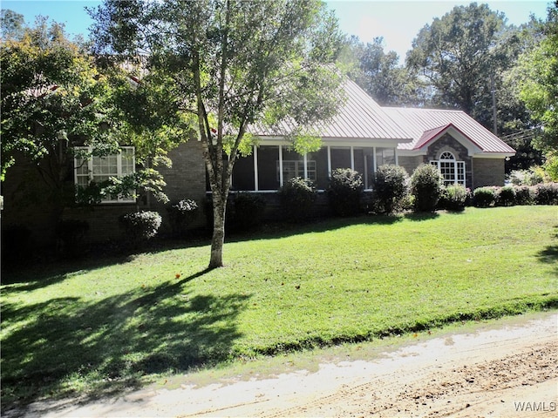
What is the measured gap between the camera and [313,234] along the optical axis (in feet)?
41.6

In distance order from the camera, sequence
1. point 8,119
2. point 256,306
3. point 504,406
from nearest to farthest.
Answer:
point 504,406 < point 256,306 < point 8,119

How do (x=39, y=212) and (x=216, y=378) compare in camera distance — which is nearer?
(x=216, y=378)

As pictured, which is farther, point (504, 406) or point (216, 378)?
point (216, 378)

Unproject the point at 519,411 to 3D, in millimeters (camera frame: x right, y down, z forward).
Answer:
(2147, 1812, 3658)

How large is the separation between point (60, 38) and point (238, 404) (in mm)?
10309

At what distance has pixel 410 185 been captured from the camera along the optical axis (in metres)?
16.0

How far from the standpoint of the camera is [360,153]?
2038 centimetres

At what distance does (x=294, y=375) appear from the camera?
4699 millimetres

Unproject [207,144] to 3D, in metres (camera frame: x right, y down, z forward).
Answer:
(-1.68, -1.54, 9.67)

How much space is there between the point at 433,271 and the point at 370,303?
257 cm

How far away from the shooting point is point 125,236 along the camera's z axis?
1301 centimetres

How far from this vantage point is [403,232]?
12.4 m

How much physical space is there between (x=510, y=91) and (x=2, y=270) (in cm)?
4513

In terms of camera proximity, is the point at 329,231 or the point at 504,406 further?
the point at 329,231

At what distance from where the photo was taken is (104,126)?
1240 centimetres

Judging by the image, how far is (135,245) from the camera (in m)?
12.4

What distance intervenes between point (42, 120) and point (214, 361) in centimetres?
789

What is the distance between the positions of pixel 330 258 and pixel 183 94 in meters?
5.03

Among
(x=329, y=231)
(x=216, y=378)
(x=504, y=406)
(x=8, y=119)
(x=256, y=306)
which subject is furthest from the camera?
(x=329, y=231)

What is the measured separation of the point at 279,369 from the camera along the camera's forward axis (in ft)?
16.1

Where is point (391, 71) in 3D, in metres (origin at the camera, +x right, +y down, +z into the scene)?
(13.38, -16.28, 48.50)

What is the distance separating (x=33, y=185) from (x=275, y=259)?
6.98m
